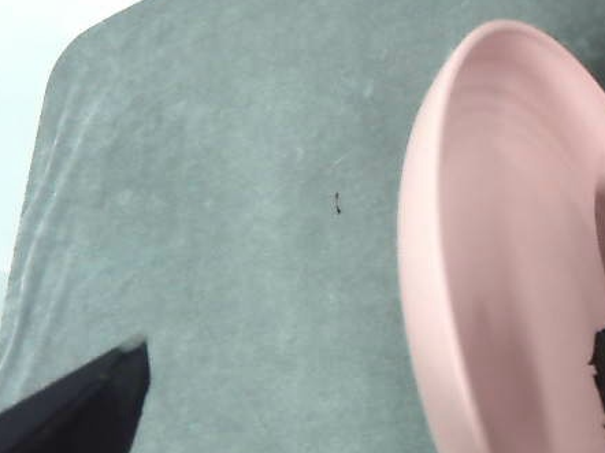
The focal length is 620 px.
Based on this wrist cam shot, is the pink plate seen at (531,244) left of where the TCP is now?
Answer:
no
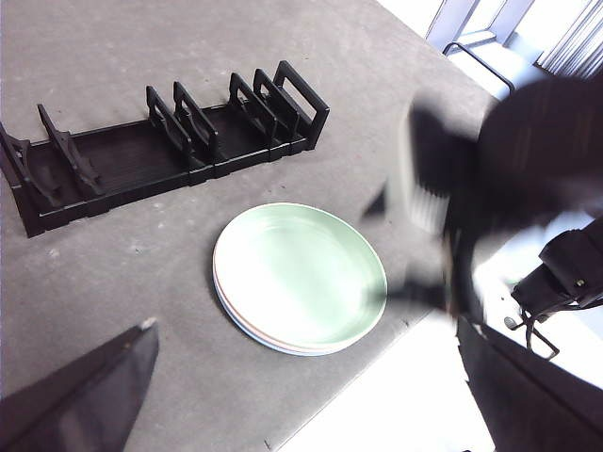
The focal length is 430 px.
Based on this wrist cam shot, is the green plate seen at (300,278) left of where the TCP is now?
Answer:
yes
